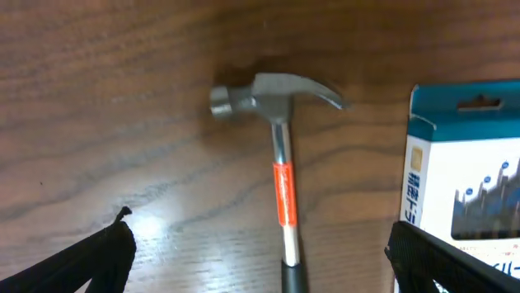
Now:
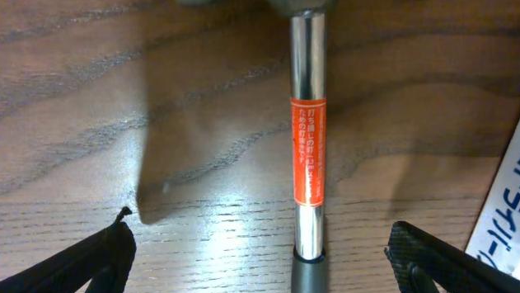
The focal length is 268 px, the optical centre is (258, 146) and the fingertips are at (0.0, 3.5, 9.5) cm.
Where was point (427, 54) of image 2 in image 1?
[346, 135]
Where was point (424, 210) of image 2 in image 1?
[366, 228]
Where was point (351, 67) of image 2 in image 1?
[305, 144]
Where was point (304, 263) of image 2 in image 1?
[288, 268]
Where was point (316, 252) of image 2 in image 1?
[296, 260]
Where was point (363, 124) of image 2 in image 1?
[317, 175]
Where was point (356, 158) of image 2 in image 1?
[316, 197]
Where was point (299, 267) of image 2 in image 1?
[286, 271]
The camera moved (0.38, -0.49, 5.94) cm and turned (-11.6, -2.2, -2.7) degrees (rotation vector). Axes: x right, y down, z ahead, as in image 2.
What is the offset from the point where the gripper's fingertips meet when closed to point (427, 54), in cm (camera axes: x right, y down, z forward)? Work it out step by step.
Same point in image 1: (346, 135)
Lens distortion: small
With the camera's turn undone = (346, 135) rotated by (11.6, 2.2, 2.7) degrees = (362, 84)
Disparity in x = 362 - 427 = -65 px
Pixels from centre = 362 - 258 = 104 px
Depth = (focal length × move right - pixels from centre × move ahead) / disparity = (268 × 0.38 - 104 × 5.94) / (-65) = (101.84 - 617.76) / (-65) = -515.92 / (-65) = 7.9 cm
Right of the camera = (x - centre x) × depth / focal length = (427 - 258) × 7.9 / 268 = 5.0 cm
Down from the camera = (y - centre y) × depth / focal length = (54 - 146) × 7.9 / 268 = -2.7 cm
From the fingertips = (right, down, depth) - fingertips = (5.0, -2.7, 7.9) - (0.0, 3.5, 9.5) = (5.0, -6.2, -1.6) cm
Would closing now pinch that exact spot? no
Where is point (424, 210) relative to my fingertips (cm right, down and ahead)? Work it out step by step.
Same point in image 1: (366, 228)
Lens distortion: small
With the camera's turn undone = (366, 228) rotated by (11.6, 2.2, 2.7) degrees = (371, 177)
Disparity in x = 371 - 424 = -53 px
Pixels from centre = 371 - 258 = 113 px
Depth = (focal length × move right - pixels from centre × move ahead) / disparity = (268 × 0.38 - 113 × 5.94) / (-53) = (101.84 - 671.22) / (-53) = -569.38 / (-53) = 10.7 cm
Right of the camera = (x - centre x) × depth / focal length = (424 - 258) × 10.7 / 268 = 6.6 cm
Down from the camera = (y - centre y) × depth / focal length = (210 - 146) × 10.7 / 268 = 2.6 cm
From the fingertips = (right, down, depth) - fingertips = (6.6, 2.6, 10.7) - (0.0, 3.5, 9.5) = (6.6, -0.9, 1.2) cm
Would closing now pinch that exact spot? no
